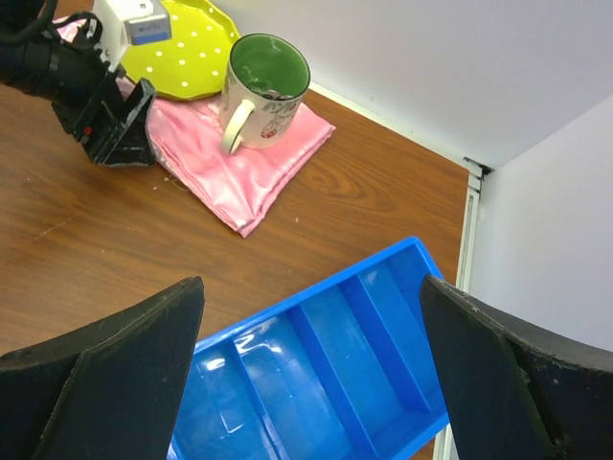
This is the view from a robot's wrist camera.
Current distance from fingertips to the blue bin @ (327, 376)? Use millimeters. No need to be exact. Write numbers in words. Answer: three hundred twelve millimetres
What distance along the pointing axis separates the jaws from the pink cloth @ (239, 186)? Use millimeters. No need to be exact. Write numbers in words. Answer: two hundred eighty-four millimetres
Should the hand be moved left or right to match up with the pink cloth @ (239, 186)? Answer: left
